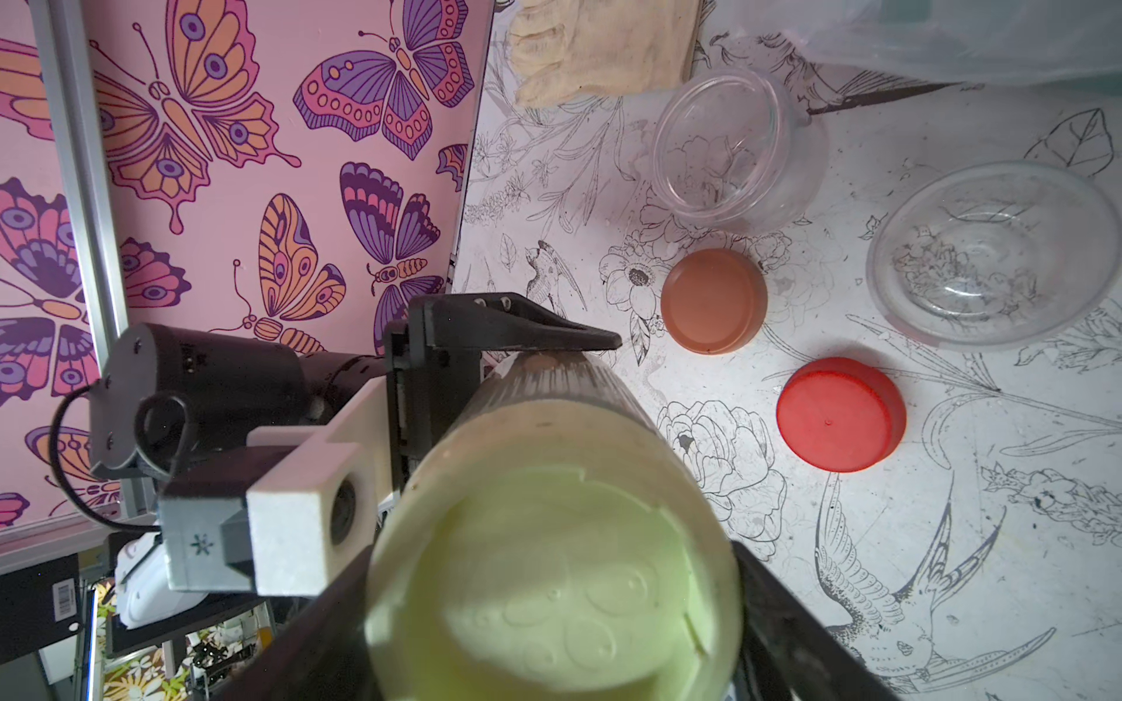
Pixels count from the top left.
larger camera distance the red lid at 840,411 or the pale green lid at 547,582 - The red lid.
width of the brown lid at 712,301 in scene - 8.3 cm.
